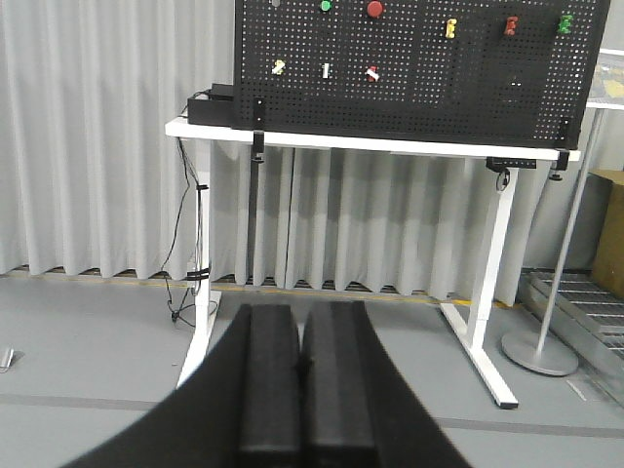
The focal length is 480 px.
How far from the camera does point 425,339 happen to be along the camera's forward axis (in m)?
1.96

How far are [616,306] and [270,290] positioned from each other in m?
1.43

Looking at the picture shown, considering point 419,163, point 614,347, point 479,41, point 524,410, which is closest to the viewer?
point 479,41

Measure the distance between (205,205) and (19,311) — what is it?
3.025 ft

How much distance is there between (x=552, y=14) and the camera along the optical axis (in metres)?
1.28

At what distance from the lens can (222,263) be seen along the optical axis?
7.335ft

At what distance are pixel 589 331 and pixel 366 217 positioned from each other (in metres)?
0.96

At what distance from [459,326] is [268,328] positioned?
2.10 metres

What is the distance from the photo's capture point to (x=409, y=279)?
2.24 metres

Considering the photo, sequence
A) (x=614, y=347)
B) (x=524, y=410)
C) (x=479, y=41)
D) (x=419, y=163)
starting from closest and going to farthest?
(x=479, y=41)
(x=524, y=410)
(x=614, y=347)
(x=419, y=163)

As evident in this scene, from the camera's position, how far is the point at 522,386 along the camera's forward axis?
1709 mm

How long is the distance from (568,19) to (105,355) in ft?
5.76

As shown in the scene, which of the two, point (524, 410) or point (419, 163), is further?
point (419, 163)

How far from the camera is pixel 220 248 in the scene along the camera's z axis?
7.244ft

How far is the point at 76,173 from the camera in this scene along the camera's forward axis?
209.7 cm

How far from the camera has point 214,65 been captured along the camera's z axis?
1.92 meters

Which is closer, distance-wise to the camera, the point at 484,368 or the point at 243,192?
the point at 484,368

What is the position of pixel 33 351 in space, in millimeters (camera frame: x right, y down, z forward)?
(-920, 477, 1670)

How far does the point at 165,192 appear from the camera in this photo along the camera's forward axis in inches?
84.23

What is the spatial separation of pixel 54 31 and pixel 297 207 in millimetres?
1193

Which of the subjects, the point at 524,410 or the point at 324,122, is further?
the point at 524,410

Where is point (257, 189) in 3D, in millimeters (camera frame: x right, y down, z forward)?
(-187, -102, 2091)

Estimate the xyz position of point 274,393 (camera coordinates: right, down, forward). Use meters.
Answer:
(-0.005, 0.032, 0.085)
